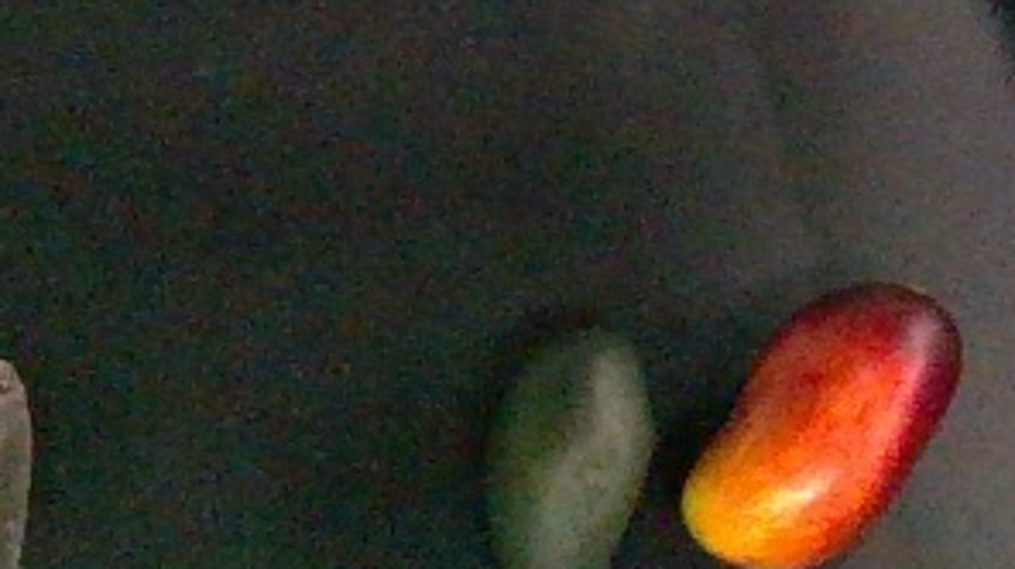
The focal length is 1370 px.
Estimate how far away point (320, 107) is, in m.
0.604
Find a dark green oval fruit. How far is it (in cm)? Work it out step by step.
Location: (570, 464)
Edge pixels: (488, 473), (646, 473)
Apparent size = 646 − 488 = 158 px
True size ≈ 5.1 cm
Distance from the camera = focal length × true size / apparent size = 1370 × 5.1 / 158 = 44.2 cm
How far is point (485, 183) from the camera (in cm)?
57.4
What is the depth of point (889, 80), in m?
0.594
